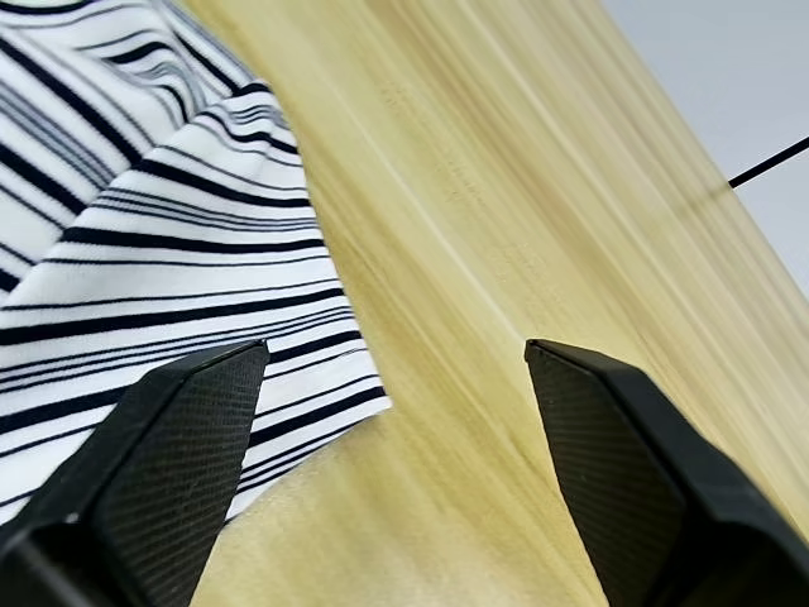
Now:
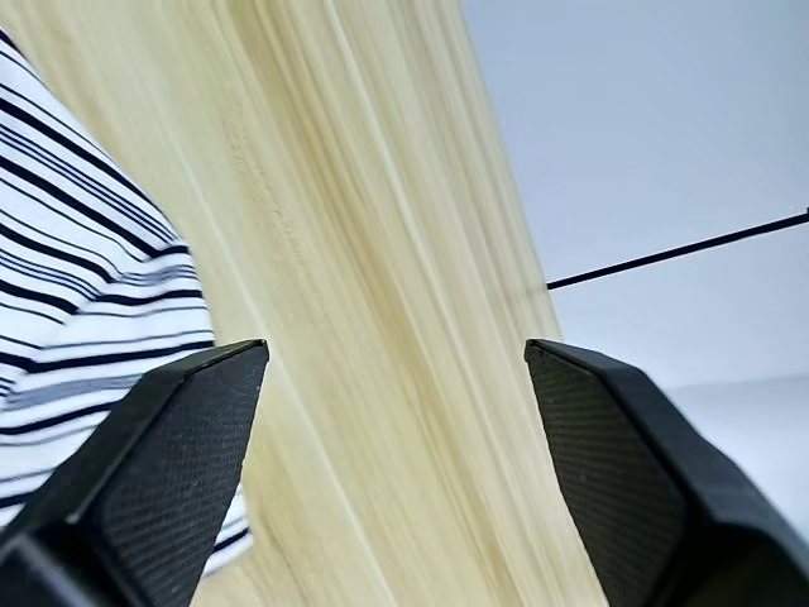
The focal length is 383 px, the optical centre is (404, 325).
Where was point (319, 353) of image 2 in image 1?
[514, 278]
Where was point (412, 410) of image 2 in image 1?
[626, 333]
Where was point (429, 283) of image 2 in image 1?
[599, 197]
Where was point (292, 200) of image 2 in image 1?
[445, 132]
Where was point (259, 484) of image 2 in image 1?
[502, 410]
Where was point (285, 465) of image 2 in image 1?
[519, 392]
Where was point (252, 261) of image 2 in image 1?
[429, 195]
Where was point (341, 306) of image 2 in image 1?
[521, 230]
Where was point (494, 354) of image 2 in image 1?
[697, 267]
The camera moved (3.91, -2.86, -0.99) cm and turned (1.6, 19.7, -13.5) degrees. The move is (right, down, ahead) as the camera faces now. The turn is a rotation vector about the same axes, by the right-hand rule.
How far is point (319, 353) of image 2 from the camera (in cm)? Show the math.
Same point in image 1: (514, 278)
Lens distortion: small
Without the rotation = (514, 278) rotated by (-1.6, -19.7, 13.5) degrees = (387, 301)
Shift in x = 387 - 319 = 68 px
Pixels from centre = 387 - 404 = -17 px
Depth = (focal length × move right - pixels from centre × move ahead) / shift = (383 × 3.91 - (-17) × (-0.99)) / 68 = (1497.53 - 16.83) / 68 = 1480.7 / 68 = 21.8 cm
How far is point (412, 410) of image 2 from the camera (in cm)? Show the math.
Same point in image 1: (626, 333)
Lens distortion: small
Without the rotation = (626, 333) rotated by (-1.6, -19.7, 13.5) degrees = (468, 373)
Shift in x = 468 - 412 = 56 px
Pixels from centre = 468 - 404 = 64 px
Depth = (focal length × move right - pixels from centre × move ahead) / shift = (383 × 3.91 - 64 × (-0.99)) / 56 = (1497.53 - (-63.36)) / 56 = 1560.89 / 56 = 27.9 cm
